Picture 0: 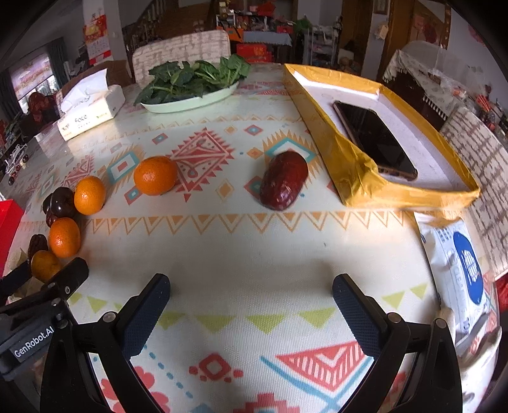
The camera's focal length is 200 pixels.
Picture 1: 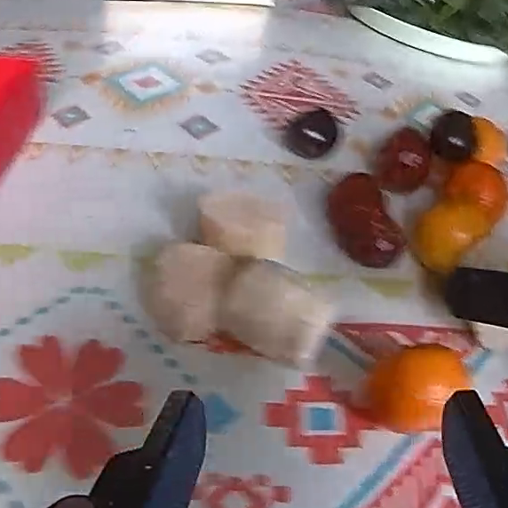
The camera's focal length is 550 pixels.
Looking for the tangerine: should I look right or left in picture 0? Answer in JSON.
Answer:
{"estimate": "left"}
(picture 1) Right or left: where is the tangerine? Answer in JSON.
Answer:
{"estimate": "right"}
